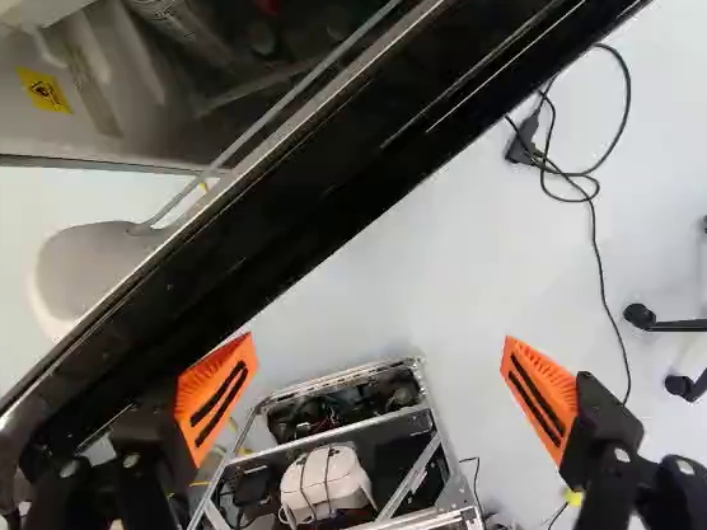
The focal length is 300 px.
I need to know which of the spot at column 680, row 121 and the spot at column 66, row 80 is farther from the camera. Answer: the spot at column 680, row 121
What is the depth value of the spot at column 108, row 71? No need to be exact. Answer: 313 millimeters
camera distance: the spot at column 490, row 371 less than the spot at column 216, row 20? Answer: no
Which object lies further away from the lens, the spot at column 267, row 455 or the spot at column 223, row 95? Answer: the spot at column 267, row 455
